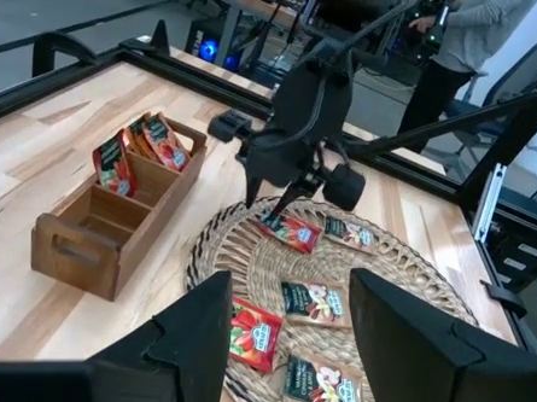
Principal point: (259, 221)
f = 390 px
Query: Find x, y, z, in inches, such that the red sachet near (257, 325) is at the fingertip point plus (x, y, z) along the camera axes x right, y down, z forward.
Result: [-0.4, 3.1, 10.4]
